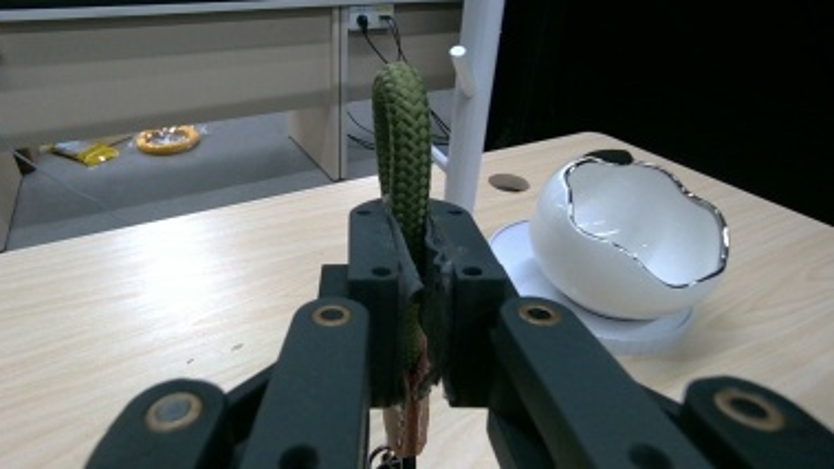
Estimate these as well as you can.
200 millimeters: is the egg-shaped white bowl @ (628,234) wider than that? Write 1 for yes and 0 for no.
0
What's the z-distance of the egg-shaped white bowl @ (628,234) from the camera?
403 millimeters.
